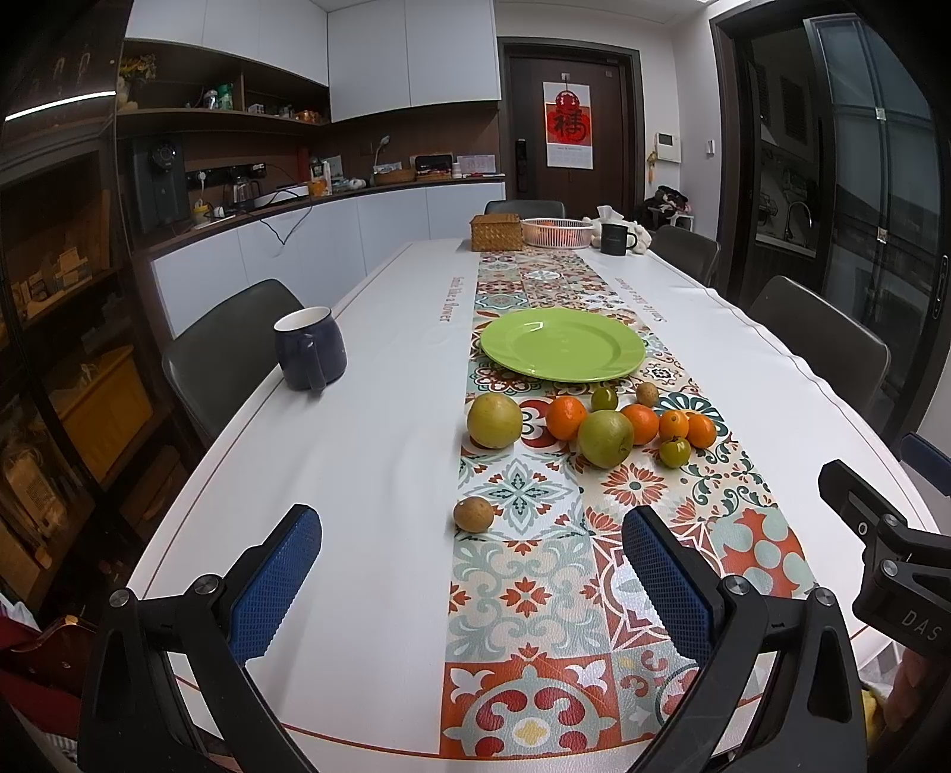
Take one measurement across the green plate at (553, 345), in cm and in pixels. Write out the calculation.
Actual size ≈ 21.6 cm
Edge pixels: (481, 335), (645, 354)
Size in the image = √((645 - 481)² + (354 - 335)²) = 165 px
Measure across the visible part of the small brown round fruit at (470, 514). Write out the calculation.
Actual size ≈ 2.9 cm
Edge pixels: (453, 514), (494, 514)
Size in the image = 494 - 453 = 41 px
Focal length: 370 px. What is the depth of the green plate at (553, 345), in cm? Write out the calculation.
Depth = focal length × actual size / size in the image = 370 × 21.6 / 165 = 48.4 cm
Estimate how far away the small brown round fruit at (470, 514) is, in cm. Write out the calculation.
Depth = focal length × actual size / size in the image = 370 × 2.9 / 41 = 26.2 cm
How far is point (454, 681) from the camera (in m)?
0.165
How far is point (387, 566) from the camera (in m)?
0.233
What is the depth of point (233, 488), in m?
0.295
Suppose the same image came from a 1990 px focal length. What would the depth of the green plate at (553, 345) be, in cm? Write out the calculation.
Depth = focal length × actual size / size in the image = 1990 × 21.6 / 165 = 260.5 cm
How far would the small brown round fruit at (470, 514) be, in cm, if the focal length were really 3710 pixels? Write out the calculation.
Depth = focal length × actual size / size in the image = 3710 × 2.9 / 41 = 262.4 cm
